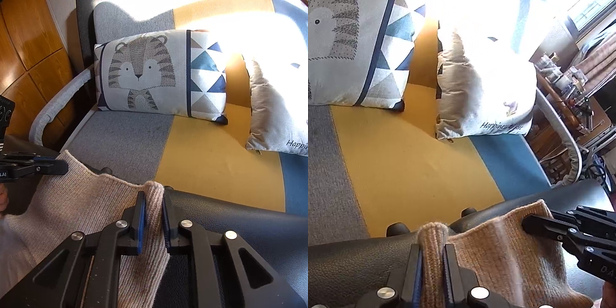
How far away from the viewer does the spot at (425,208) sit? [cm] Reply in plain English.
Close to 38.9 centimetres.

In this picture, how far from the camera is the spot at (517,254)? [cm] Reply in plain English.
I'd estimate 16.8 centimetres.

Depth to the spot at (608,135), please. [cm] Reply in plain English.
Looks like 164.0 centimetres.

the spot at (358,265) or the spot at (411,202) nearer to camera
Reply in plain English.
The spot at (358,265) is closer to the camera.

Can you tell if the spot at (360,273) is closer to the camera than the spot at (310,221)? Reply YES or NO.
YES

